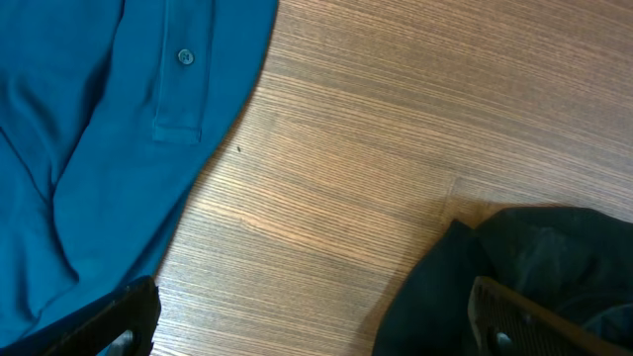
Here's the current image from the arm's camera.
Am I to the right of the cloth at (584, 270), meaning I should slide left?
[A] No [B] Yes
[A]
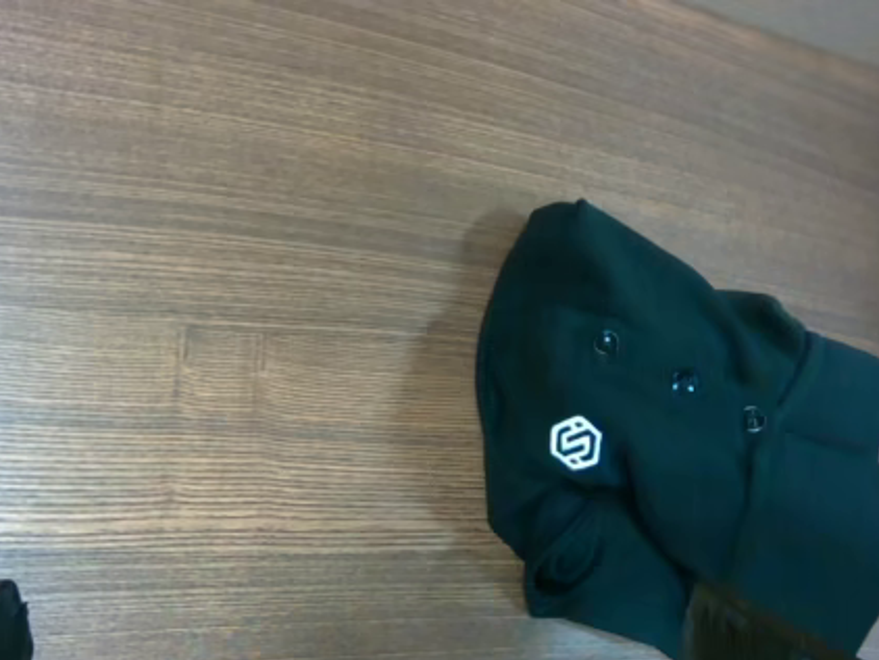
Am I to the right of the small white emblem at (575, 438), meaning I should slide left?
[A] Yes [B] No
[B]
